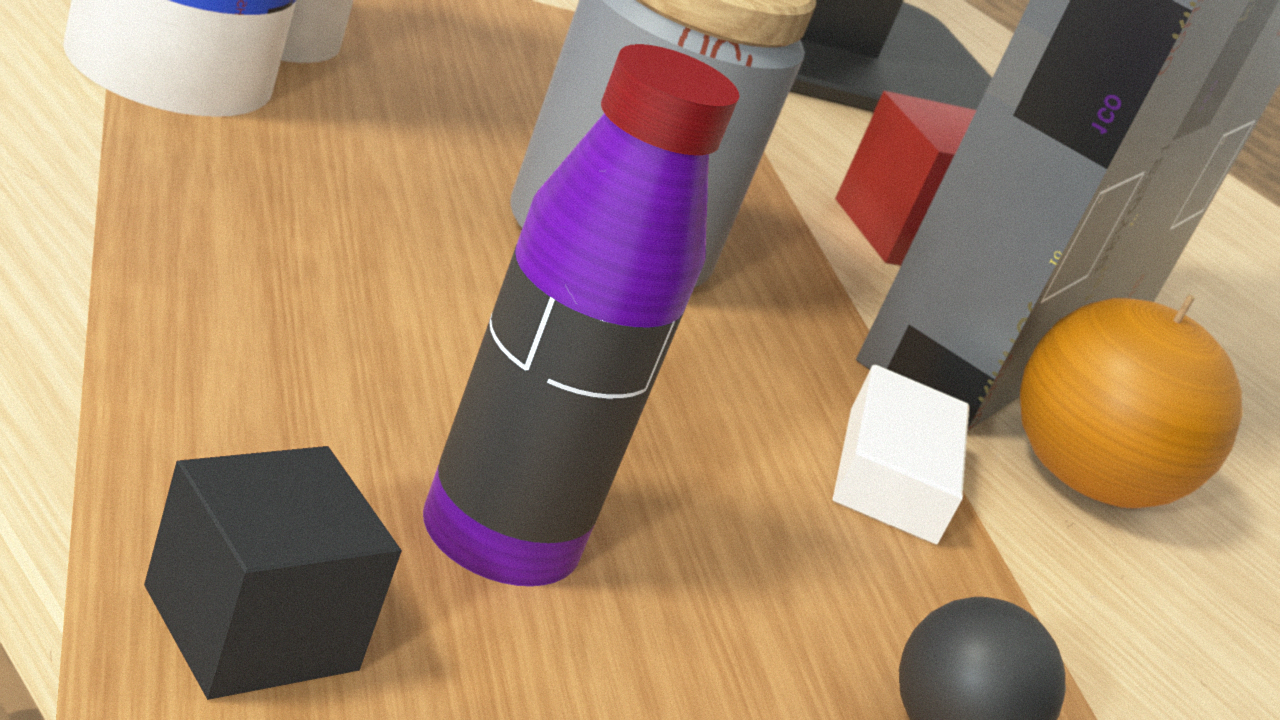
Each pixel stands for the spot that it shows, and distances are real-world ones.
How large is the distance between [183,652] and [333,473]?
0.052 meters

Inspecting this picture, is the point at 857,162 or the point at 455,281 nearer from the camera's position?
the point at 455,281

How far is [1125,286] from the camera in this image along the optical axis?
69.3cm

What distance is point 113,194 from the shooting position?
547 mm

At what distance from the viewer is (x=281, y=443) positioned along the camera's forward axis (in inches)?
18.41

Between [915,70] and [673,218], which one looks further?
[915,70]

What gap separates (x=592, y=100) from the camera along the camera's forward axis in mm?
578

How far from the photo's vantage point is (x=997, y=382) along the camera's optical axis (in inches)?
23.80

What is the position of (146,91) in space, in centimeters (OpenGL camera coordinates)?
(-17.3, 9.4, -60.2)

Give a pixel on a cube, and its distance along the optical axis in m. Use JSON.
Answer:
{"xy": [269, 569], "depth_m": 0.365}

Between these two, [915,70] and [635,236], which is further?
[915,70]

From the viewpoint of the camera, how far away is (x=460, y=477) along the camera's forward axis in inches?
17.44

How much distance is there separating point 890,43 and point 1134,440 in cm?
43.0

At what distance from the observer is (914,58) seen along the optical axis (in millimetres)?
935

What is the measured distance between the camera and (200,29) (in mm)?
593

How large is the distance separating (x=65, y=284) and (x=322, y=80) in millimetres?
201

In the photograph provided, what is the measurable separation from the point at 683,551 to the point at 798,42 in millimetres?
198

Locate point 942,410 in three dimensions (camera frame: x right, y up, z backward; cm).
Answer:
(10.1, -1.7, -57.3)
